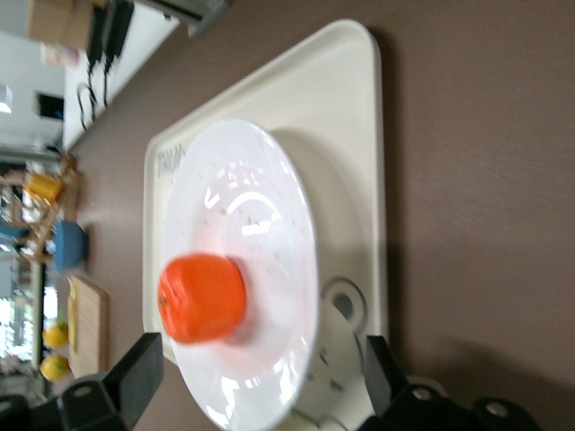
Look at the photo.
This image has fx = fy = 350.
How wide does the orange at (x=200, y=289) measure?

About 2.6 inches.

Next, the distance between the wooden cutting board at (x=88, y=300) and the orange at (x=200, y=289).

About 24.4 inches.

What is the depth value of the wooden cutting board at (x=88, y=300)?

About 29.0 inches.

